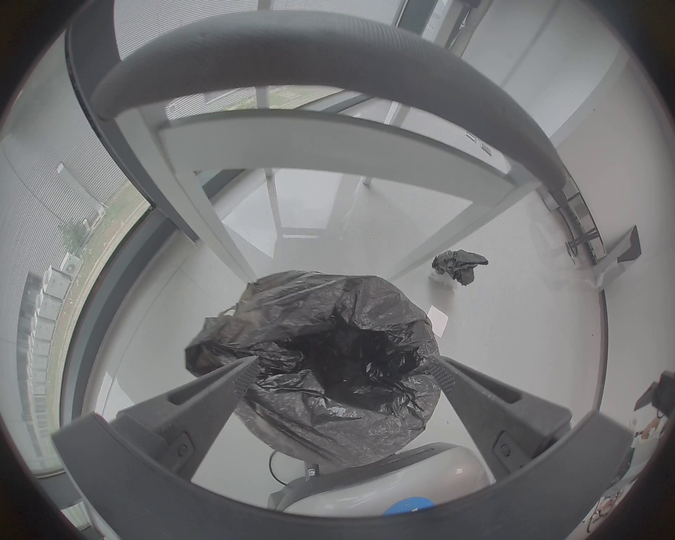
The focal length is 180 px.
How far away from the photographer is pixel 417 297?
50.7 cm

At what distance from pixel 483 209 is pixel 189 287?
23.27 inches

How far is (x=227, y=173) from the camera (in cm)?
46.7

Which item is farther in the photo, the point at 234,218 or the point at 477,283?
the point at 477,283

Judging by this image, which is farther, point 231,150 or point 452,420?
point 452,420

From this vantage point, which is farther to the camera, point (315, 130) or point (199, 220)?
point (199, 220)

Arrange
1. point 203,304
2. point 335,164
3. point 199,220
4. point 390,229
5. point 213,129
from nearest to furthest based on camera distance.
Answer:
point 213,129
point 335,164
point 199,220
point 203,304
point 390,229

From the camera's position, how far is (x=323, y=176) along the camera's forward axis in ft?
1.902

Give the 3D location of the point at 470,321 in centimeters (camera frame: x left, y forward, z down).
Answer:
(-45.1, 52.1, 17.2)

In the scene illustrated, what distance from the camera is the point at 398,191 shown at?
633 mm

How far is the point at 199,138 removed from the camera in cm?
7.4

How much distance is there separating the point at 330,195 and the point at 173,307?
1.800 feet

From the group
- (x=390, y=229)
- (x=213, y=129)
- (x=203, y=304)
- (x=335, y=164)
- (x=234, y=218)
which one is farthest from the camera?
(x=390, y=229)

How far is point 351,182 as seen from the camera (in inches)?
23.41

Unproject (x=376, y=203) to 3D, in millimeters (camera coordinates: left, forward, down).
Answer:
(-131, 588, -227)

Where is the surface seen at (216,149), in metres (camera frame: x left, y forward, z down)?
(0.074, 0.085, -0.074)

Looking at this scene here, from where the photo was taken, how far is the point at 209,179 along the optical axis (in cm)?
41.7

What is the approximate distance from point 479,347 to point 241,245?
0.809 meters

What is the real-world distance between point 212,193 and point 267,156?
1.690ft

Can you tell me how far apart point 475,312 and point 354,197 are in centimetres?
57.6

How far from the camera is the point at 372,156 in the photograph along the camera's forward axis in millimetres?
100

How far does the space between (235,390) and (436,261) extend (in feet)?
1.727

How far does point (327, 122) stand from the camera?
7.5 centimetres
